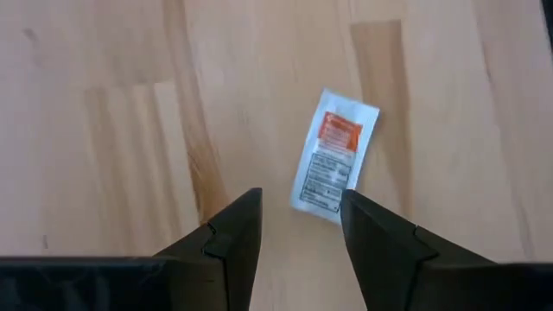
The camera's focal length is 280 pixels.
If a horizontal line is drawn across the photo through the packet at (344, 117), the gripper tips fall below it.
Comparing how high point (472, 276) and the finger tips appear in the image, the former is lower.
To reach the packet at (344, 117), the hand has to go right.
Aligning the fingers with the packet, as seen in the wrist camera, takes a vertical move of 1.0 inches up.
